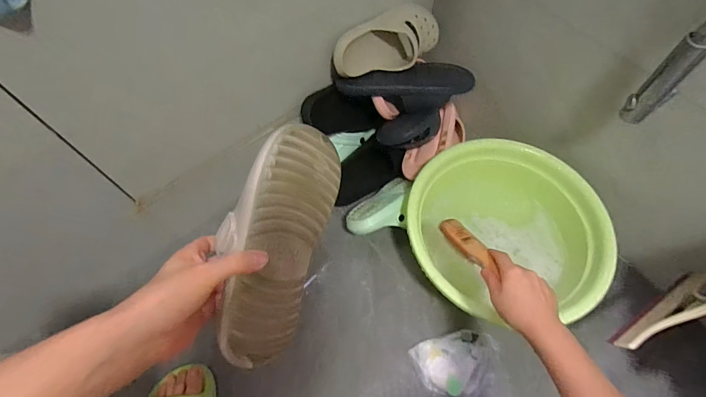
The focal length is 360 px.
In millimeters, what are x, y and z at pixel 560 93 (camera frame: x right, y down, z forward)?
(381, -194, 664)

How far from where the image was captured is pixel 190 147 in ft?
2.061

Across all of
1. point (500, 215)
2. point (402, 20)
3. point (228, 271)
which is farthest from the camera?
point (500, 215)

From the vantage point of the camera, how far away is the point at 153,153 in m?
0.591

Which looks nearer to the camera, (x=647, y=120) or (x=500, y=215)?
(x=647, y=120)

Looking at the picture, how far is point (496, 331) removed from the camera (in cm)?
67.4

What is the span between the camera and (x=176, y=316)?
0.925ft

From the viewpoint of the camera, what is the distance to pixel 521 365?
0.655 metres

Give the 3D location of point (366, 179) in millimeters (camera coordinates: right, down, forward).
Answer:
(30, -42, 810)

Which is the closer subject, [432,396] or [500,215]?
[432,396]

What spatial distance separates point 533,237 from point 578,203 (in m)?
0.111

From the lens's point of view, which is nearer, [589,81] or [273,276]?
[273,276]

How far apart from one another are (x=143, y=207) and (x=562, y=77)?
2.541ft

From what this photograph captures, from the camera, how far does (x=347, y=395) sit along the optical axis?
652 millimetres

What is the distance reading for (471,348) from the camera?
66.3 cm

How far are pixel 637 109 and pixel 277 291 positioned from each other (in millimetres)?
568

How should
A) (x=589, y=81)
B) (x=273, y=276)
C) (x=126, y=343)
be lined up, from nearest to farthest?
(x=126, y=343)
(x=273, y=276)
(x=589, y=81)

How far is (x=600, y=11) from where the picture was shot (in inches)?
21.78

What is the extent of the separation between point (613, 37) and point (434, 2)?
350 mm

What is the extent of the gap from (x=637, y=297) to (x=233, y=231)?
29.97 inches

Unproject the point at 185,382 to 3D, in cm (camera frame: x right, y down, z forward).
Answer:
(-29.1, 32.1, 62.9)

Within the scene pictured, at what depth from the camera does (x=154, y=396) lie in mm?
612

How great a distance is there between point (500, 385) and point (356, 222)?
390 mm
